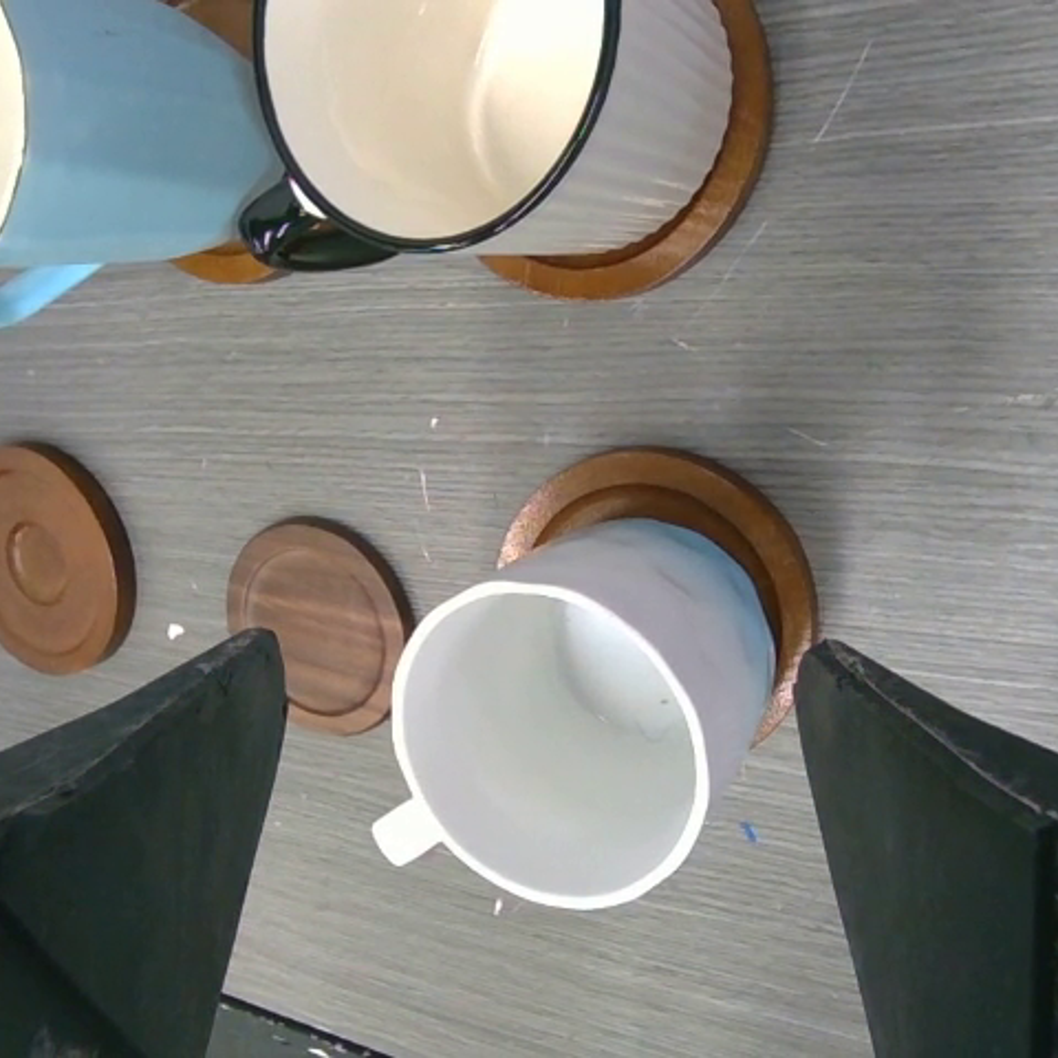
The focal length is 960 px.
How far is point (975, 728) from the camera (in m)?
0.103
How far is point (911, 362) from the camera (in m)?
0.270
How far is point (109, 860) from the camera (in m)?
0.091
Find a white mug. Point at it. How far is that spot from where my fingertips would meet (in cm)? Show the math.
Where the fingertips would meet: at (537, 656), depth: about 14.9 cm
White mug: at (501, 126), depth: about 28.7 cm
Forward = object depth - fingertip depth = 28.7 - 14.9 = 13.8 cm
Right of the fingertips: about -1.4 cm
Down from the fingertips: about -14.3 cm
Total distance = sqrt(forward^2 + right^2 + down^2) = sqrt(13.8^2 + (-1.4)^2 + (-14.3)^2) = 19.9 cm
